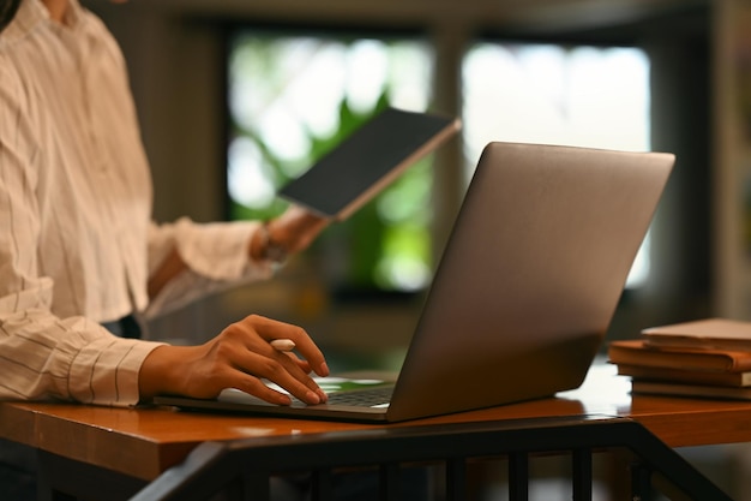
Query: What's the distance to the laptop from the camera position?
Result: About 1.43 metres.
